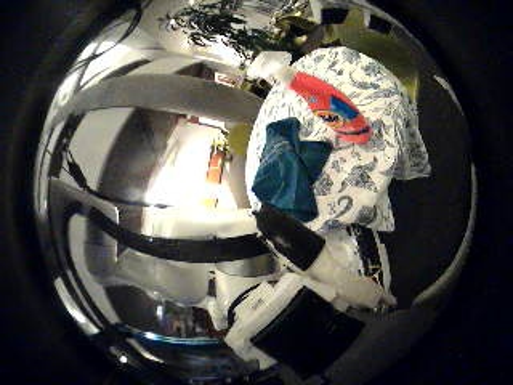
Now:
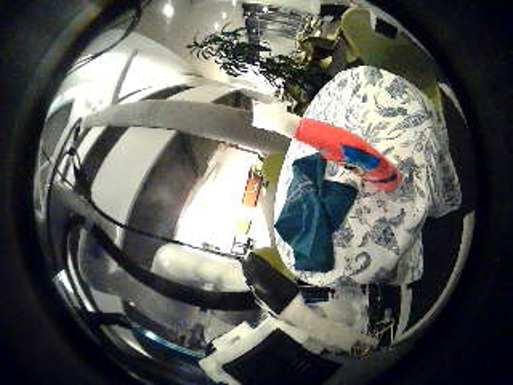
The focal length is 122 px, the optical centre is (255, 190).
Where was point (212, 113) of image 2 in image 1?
[174, 83]
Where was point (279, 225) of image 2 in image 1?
[256, 187]
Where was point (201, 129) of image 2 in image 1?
[161, 101]
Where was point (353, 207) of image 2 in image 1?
[329, 160]
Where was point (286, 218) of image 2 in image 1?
[262, 181]
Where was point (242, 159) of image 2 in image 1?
[204, 135]
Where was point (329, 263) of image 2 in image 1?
[313, 212]
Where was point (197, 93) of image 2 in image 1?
[159, 66]
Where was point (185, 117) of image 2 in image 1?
[144, 91]
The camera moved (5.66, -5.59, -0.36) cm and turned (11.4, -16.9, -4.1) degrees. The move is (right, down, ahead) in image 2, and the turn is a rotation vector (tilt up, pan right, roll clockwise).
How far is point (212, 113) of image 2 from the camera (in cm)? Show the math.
Same point in image 1: (174, 83)
Lens distortion: too large to triangulate
Depth by eye ≈ 163.7 cm
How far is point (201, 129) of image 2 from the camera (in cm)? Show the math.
Same point in image 1: (161, 101)
Lens distortion: too large to triangulate
Depth by eye ≈ 175.6 cm
